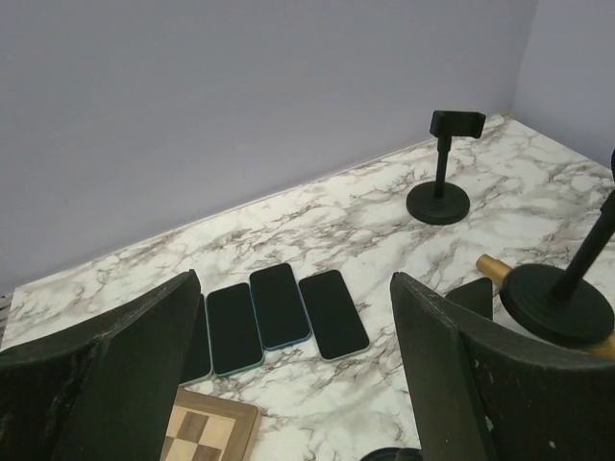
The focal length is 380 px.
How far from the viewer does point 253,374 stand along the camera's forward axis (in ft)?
1.651

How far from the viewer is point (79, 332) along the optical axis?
0.087 meters

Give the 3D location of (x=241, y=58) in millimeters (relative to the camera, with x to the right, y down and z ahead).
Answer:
(-110, -286, 604)

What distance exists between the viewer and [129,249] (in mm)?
719

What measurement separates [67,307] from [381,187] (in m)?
0.608

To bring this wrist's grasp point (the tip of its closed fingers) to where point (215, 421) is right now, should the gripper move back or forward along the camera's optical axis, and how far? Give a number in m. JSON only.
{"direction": "forward", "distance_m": 0.290}

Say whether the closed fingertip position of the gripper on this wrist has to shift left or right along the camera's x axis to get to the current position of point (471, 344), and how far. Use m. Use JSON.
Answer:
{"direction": "right", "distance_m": 0.041}

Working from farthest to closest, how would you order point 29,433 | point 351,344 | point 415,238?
point 415,238 → point 351,344 → point 29,433

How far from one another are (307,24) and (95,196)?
464 millimetres

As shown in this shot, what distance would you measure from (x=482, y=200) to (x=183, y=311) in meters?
0.675

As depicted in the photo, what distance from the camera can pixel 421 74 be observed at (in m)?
0.759

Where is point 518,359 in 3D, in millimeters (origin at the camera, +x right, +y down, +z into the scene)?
(36, 22, 64)

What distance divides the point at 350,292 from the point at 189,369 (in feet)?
0.835

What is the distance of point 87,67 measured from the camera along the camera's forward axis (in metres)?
0.531

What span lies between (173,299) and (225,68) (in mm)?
569

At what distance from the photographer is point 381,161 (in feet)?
2.698

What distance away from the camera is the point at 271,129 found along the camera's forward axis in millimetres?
702

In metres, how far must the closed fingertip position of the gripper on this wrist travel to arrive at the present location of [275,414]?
0.374

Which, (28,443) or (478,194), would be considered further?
(478,194)

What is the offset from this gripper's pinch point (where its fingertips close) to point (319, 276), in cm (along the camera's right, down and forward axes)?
(2.1, 4.7, 45.1)

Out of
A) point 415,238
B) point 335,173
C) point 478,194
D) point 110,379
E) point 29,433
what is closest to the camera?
point 29,433

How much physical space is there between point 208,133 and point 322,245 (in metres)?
0.281

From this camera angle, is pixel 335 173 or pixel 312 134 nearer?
pixel 312 134

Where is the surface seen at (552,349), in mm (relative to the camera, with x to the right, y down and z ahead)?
(50, 23, 76)

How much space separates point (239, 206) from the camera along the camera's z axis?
2.527ft

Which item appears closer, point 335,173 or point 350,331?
point 350,331

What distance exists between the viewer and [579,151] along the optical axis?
79.4cm
